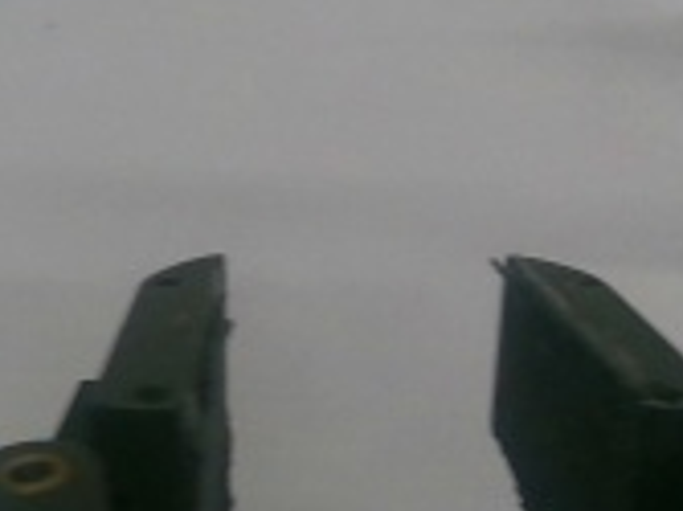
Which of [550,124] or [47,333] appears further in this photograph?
[550,124]

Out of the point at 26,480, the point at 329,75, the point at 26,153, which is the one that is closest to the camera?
the point at 26,480

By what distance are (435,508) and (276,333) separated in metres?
0.04

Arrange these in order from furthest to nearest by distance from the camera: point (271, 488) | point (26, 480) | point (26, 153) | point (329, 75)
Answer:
point (329, 75) > point (26, 153) > point (271, 488) > point (26, 480)

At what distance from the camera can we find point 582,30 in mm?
220

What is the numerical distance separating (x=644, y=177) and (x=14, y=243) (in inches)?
5.06

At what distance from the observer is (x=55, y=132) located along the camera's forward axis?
6.86 inches

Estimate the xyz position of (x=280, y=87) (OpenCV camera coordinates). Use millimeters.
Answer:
(-14, -36, 192)

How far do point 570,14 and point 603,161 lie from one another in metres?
0.05

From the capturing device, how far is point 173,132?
179mm

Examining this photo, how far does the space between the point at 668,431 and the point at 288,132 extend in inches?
4.81

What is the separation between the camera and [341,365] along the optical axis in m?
0.15

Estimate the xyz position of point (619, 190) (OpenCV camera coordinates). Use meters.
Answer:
(0.057, -0.013, 0.190)

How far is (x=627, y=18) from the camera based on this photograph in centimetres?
22.6

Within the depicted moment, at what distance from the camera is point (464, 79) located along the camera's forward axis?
0.20m

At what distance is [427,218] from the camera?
0.578 ft

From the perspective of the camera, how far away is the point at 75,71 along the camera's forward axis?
0.18 meters

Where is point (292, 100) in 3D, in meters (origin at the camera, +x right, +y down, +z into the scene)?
(-0.011, -0.033, 0.190)

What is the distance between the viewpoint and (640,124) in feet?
0.67

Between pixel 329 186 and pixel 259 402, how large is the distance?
1.99 inches

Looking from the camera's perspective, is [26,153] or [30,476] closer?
[30,476]

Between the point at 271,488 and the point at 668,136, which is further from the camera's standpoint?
the point at 668,136
